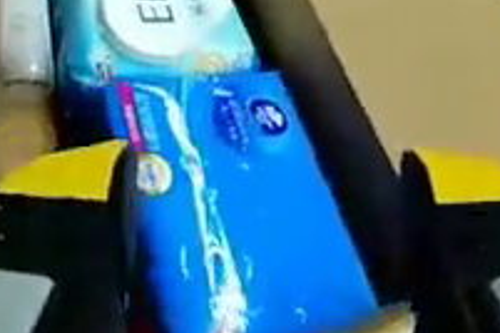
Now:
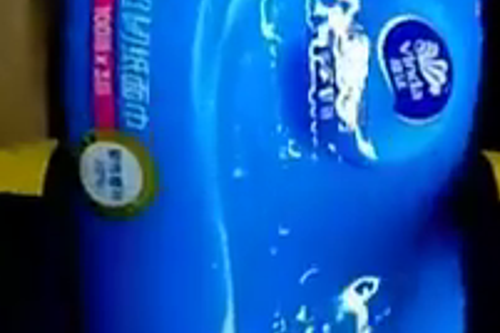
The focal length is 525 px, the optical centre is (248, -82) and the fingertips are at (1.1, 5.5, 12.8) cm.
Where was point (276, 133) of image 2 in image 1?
[219, 148]
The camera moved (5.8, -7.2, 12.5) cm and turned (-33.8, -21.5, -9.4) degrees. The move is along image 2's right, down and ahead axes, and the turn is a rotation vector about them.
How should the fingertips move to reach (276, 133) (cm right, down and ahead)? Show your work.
Same point in image 1: (219, 148)
Lens distortion: significant, but it mostly cancels in the depth
With the camera's turn undone = (219, 148) rotated by (33.8, 21.5, 9.4) degrees = (411, -166)
Disparity in y = -166 − 133 = -299 px
Pixels from centre = -166 − (-82) = -84 px
Depth = (focal length × move down − pixels from centre × move ahead) ÷ disparity = (525 × (-7.2) − (-84) × 12.5) ÷ (-299) = (-3780 − (-1050)) ÷ (-299) = -2730 ÷ (-299) = 9.1 cm
Right of the camera ≈ 0.5 cm
Down from the camera ≈ 4.0 cm
From the fingertips = (right, down, depth) − fingertips = (0.5, 4.0, 9.1) − (1.1, 5.5, 12.8) = (-0.6, -1.5, -3.7) cm
Between the fingers? maybe
